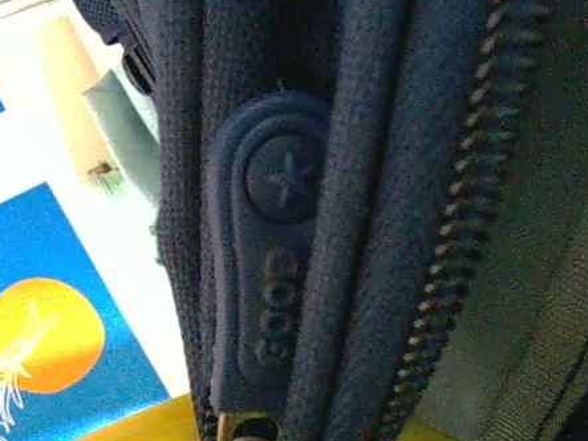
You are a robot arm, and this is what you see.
depth of the spot at pixel (167, 436): 7.1cm
the spot at pixel (155, 316) depth (from camera): 75.6cm
the spot at pixel (80, 48) depth value: 72.6cm
the spot at pixel (110, 243) depth (from camera): 73.5cm
closest between the spot at pixel (132, 357) and the spot at pixel (191, 423): the spot at pixel (191, 423)
the spot at pixel (194, 219) z-depth: 6.3cm
